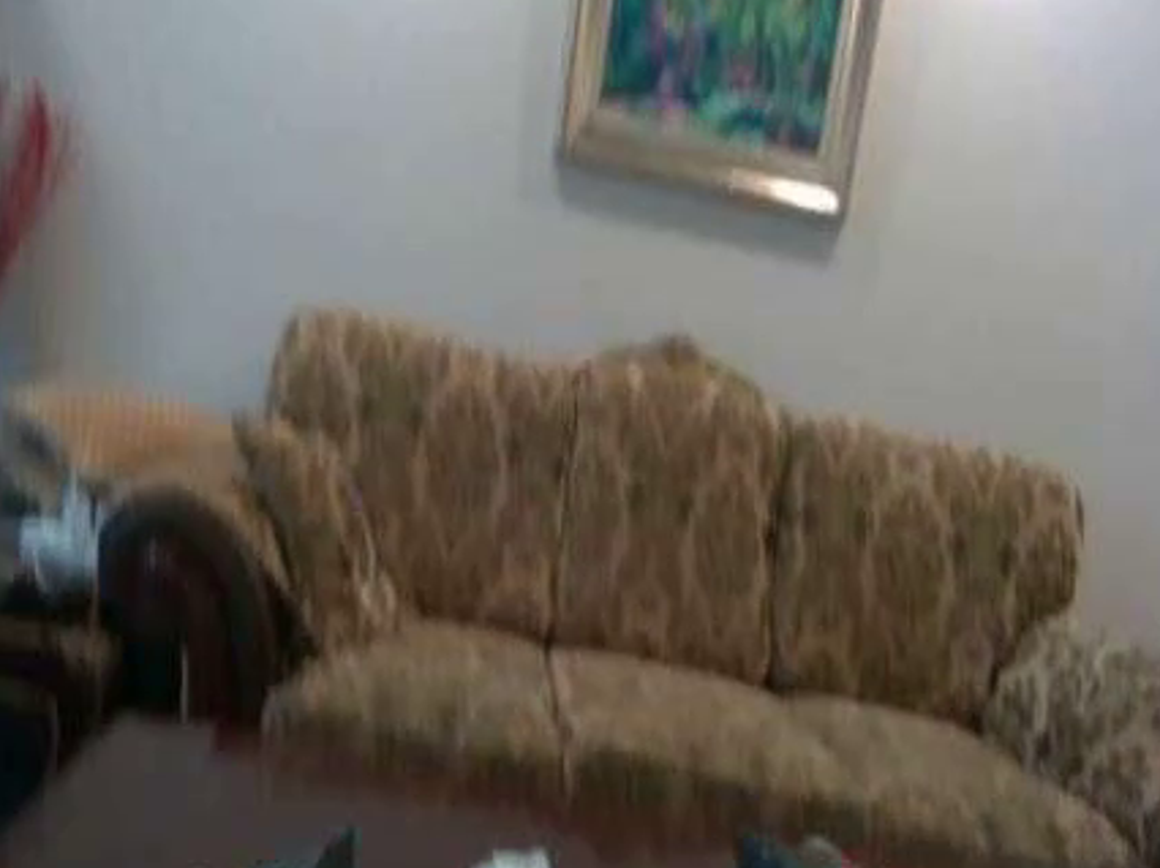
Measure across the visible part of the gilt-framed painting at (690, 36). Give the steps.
Physical size ≈ 78.1 cm
Edges: (579, 22), (870, 61)
Size in the image = √((870 - 579)² + (61 - 22)²) = 294 px
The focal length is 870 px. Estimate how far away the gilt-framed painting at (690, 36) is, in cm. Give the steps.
Depth = focal length × physical size / size in the image = 870 × 78.1 / 294 = 231.1 cm
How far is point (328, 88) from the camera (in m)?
2.327
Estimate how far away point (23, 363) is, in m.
2.366
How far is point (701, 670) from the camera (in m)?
2.097
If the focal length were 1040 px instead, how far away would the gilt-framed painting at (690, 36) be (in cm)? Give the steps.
Depth = focal length × physical size / size in the image = 1040 × 78.1 / 294 = 276.3 cm
